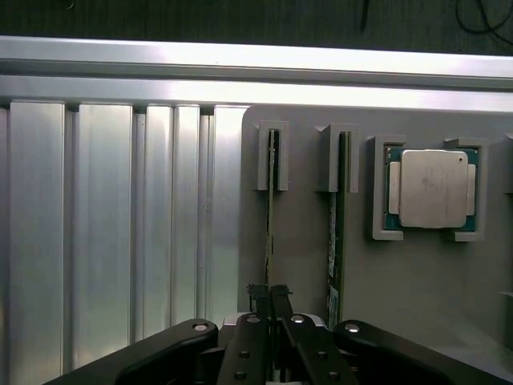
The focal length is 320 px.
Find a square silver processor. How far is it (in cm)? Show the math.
Pixel: (434, 188)
Endpoints: (434, 149), (434, 228)
Size in pixels = 228 - 149 = 79 px
True size: about 4.3 cm
Depth = focal length * true size / size in pixels = 320 * 4.3 / 79 = 17.4 cm
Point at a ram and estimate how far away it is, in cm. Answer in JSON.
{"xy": [270, 200], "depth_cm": 16.0}
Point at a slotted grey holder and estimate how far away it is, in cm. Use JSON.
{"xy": [379, 206], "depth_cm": 17.4}
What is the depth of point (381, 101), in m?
0.193
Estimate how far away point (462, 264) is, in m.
0.187
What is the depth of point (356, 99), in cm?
19.3
